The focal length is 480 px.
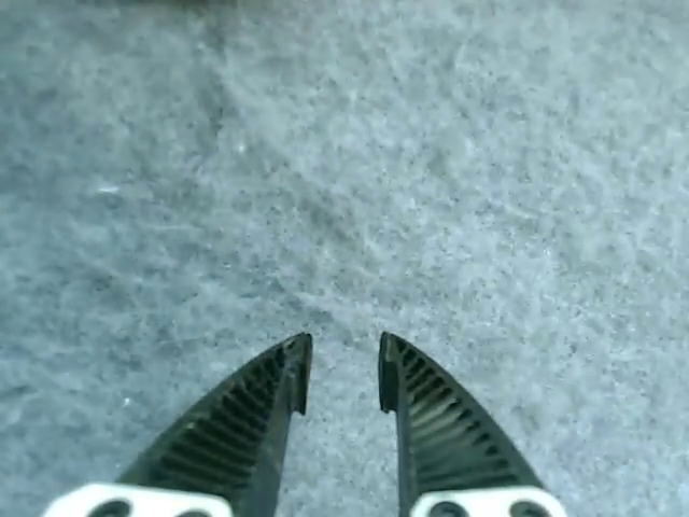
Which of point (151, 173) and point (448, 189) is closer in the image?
point (151, 173)

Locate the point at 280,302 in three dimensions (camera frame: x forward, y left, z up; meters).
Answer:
(0.138, 0.022, -0.012)

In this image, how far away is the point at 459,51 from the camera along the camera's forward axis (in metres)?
0.170

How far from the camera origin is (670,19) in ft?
0.669

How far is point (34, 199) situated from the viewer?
0.125 m

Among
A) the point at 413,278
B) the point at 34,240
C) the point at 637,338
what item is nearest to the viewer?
the point at 34,240

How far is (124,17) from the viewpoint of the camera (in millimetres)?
138

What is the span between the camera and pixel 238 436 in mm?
88

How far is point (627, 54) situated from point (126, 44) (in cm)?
18.2

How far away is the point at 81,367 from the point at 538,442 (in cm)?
13.5

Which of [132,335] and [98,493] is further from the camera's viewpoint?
[132,335]

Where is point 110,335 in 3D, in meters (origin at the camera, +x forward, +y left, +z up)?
(0.125, 0.063, -0.020)

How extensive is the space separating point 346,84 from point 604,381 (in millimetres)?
131

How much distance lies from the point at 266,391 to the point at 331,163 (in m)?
0.076

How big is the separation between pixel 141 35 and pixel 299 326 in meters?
0.094

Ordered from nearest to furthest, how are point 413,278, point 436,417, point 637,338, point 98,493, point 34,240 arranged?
1. point 98,493
2. point 436,417
3. point 34,240
4. point 413,278
5. point 637,338

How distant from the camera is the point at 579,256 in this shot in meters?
0.171

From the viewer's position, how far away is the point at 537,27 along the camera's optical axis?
182mm

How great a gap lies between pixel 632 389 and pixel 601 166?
8.0 cm

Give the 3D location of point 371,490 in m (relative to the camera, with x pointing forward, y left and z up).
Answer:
(0.138, -0.004, -0.066)

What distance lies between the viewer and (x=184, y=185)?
136 mm

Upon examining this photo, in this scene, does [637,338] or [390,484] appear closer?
[390,484]

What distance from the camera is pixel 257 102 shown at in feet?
0.477
